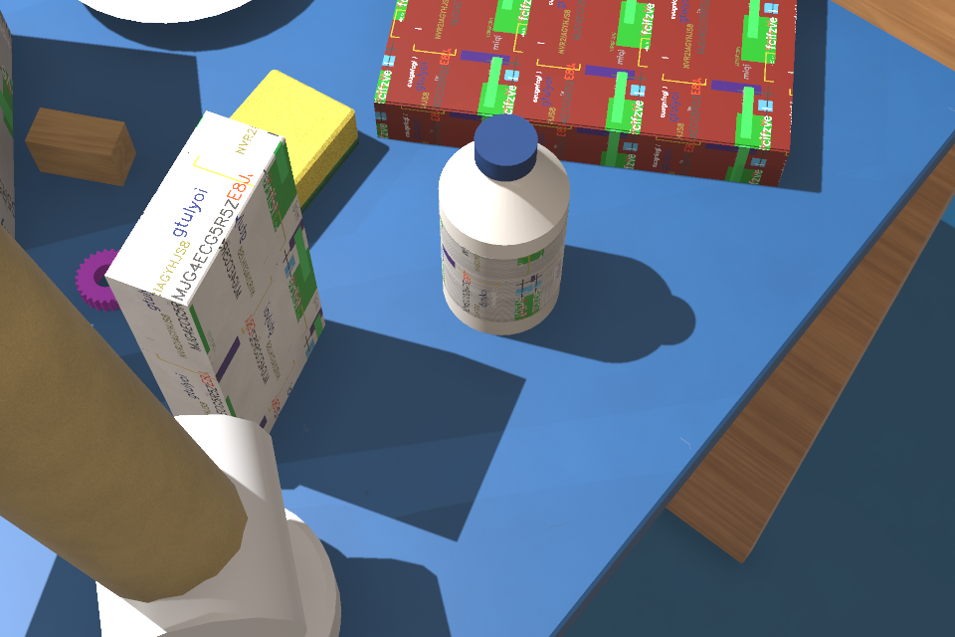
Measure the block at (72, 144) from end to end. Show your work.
Physical span: about 6.0 cm
Opposite edges: (26, 136), (134, 156)
Span in the image = sqrt((134 - 26)^2 + (156 - 136)^2) = 110 px
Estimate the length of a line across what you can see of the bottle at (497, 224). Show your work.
Physical span: about 6.3 cm
Opposite edges: (440, 224), (566, 224)
Span in the image = 566 - 440 = 126 px
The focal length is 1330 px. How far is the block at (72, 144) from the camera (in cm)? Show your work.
Depth = focal length * physical span / span in the image = 1330 * 6.0 / 110 = 72.5 cm
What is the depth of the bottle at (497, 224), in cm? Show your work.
Depth = focal length * physical span / span in the image = 1330 * 6.3 / 126 = 66.5 cm
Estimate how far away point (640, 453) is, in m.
0.693
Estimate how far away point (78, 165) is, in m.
0.762
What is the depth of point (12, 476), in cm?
38.6
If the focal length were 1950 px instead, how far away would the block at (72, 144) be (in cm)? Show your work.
Depth = focal length * physical span / span in the image = 1950 * 6.0 / 110 = 106.4 cm
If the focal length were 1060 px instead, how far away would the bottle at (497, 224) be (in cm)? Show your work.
Depth = focal length * physical span / span in the image = 1060 * 6.3 / 126 = 53.0 cm
